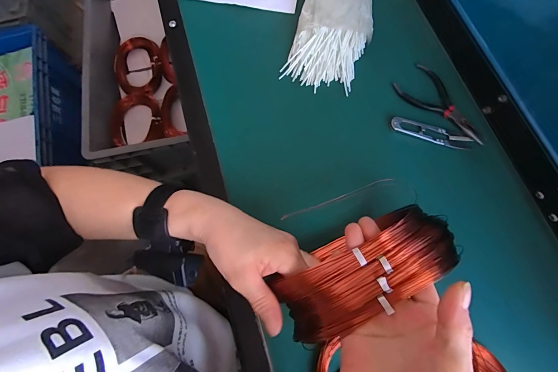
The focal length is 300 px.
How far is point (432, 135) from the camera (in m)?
0.369
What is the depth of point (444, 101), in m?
0.385
